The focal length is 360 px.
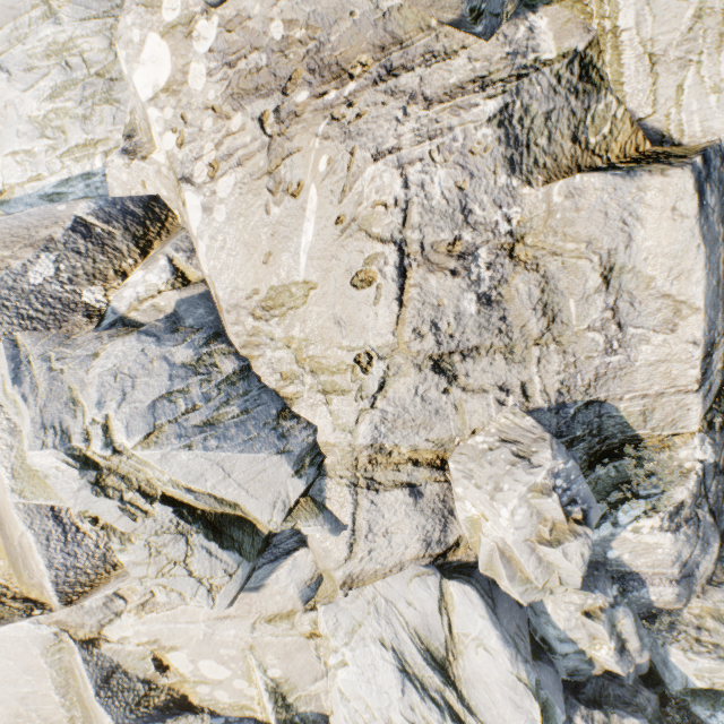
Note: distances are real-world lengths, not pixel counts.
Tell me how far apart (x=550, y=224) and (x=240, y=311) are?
5923 mm

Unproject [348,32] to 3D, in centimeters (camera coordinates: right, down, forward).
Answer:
(-22, -550, 604)

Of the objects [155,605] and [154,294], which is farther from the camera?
[155,605]

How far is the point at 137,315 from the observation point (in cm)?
737

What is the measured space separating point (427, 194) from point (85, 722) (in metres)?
14.5

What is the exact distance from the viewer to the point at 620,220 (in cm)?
612

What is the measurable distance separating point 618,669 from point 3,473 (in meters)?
14.5

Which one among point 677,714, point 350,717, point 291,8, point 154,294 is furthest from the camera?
point 677,714

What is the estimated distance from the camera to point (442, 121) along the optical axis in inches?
231

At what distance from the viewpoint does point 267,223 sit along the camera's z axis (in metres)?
6.65

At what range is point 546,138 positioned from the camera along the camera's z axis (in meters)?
6.09

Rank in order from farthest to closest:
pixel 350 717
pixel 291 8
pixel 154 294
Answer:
pixel 350 717 → pixel 154 294 → pixel 291 8

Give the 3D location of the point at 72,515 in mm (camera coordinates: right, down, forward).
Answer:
(-6359, 3373, 7965)

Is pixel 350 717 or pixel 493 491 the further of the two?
pixel 350 717

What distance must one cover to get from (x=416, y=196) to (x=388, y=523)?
21.1 ft

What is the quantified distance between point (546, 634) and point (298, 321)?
9.38 meters

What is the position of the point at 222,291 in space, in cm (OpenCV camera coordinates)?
(-275, -139, 714)

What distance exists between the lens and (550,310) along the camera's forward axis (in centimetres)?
690

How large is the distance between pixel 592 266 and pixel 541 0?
432 cm

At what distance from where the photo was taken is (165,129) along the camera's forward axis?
6.69m

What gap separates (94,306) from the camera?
7438 millimetres

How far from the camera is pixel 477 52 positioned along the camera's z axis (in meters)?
5.88

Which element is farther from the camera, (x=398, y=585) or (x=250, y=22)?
(x=398, y=585)
